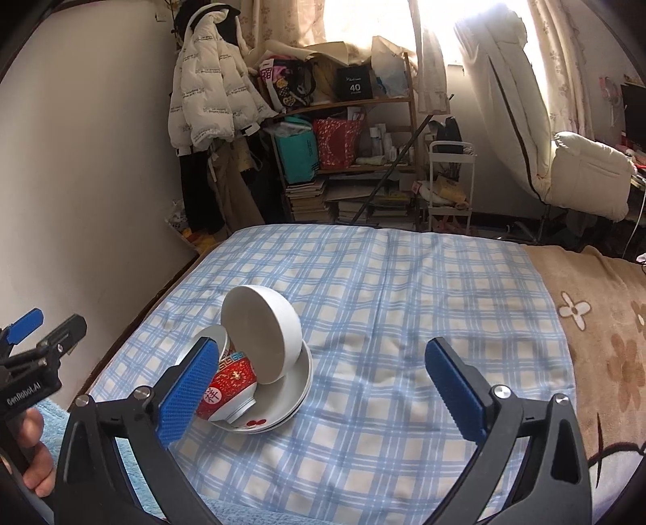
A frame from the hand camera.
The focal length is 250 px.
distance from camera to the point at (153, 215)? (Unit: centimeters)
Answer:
110 centimeters
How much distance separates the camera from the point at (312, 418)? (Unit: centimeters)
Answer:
28 centimeters
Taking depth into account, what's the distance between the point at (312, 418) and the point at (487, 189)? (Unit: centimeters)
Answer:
149 centimeters
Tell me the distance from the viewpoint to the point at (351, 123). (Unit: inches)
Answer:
39 inches
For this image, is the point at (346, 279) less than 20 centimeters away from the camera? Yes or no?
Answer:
No
